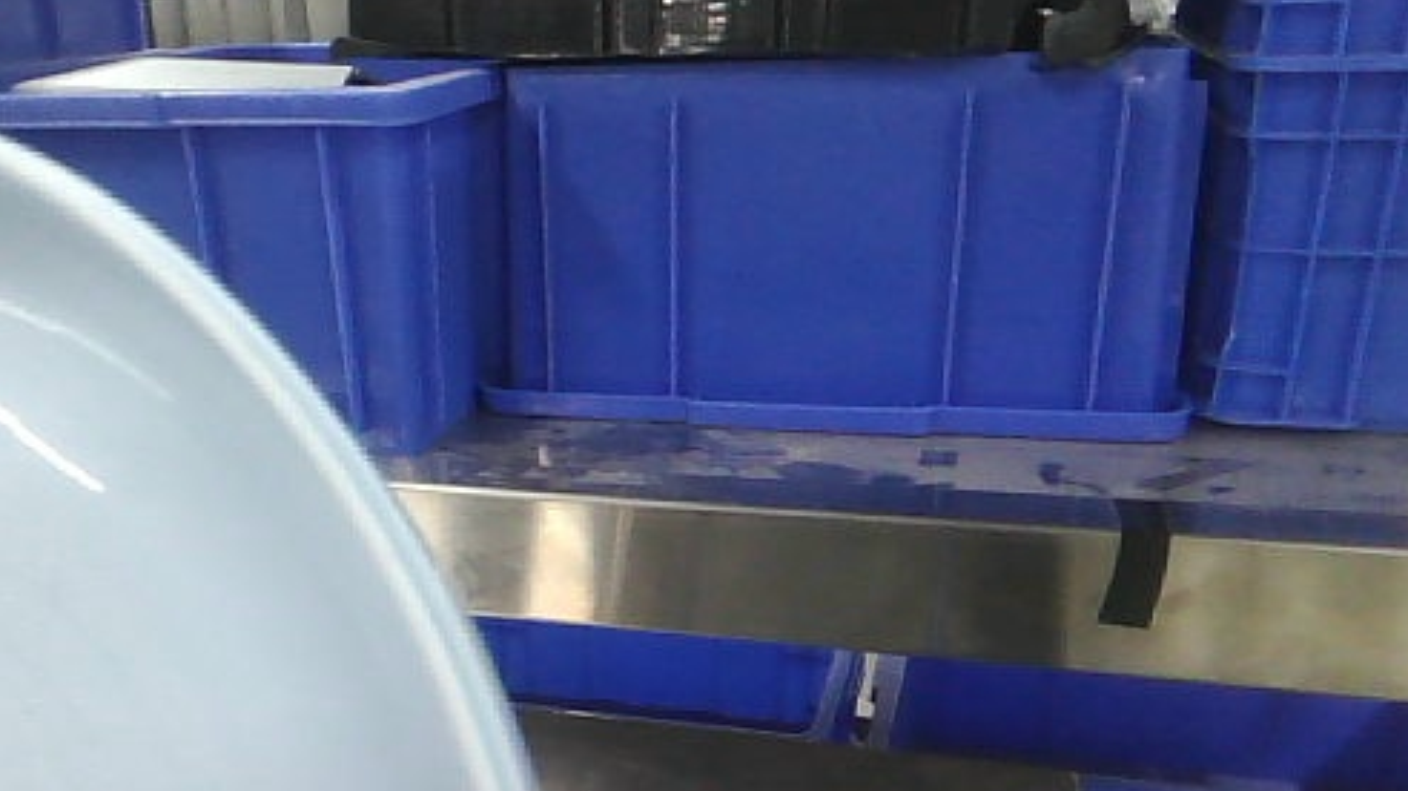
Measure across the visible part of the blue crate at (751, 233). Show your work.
Real size ≈ 32.6 cm
Edges: (510, 227), (1184, 245)
Apparent size = √((1184 - 510)² + (245 - 227)²) = 674 px
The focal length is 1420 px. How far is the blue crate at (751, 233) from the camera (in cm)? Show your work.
Depth = focal length · real size / apparent size = 1420 · 32.6 / 674 = 68.7 cm
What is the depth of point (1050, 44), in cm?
63.4
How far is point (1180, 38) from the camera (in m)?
0.650
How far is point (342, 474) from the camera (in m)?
0.126
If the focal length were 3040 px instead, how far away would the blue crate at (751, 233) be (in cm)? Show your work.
Depth = focal length · real size / apparent size = 3040 · 32.6 / 674 = 147.0 cm
